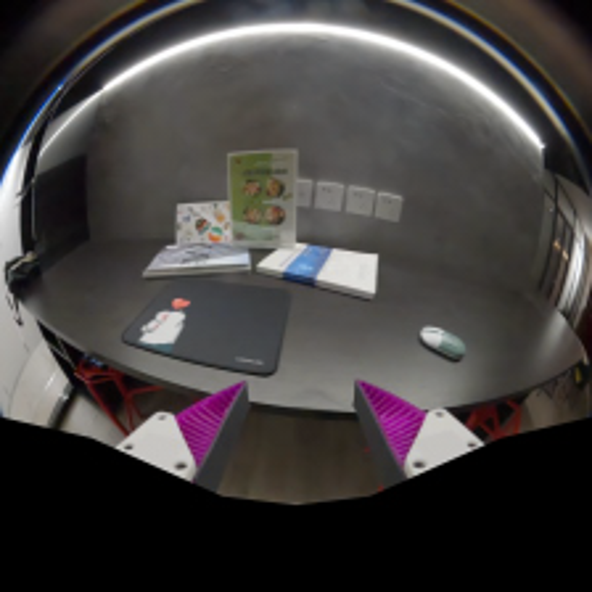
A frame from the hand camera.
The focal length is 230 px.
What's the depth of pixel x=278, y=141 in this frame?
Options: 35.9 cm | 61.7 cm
61.7 cm
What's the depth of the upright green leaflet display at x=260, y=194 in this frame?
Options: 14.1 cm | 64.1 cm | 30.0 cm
64.1 cm
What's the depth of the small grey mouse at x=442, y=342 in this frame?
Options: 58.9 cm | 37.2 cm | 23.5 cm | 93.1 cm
37.2 cm
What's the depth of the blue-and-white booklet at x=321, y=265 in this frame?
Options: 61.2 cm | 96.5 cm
61.2 cm
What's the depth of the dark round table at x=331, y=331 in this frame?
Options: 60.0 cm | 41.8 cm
41.8 cm
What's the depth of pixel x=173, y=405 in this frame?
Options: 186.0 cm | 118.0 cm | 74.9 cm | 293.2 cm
118.0 cm
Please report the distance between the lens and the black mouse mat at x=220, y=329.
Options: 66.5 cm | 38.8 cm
38.8 cm
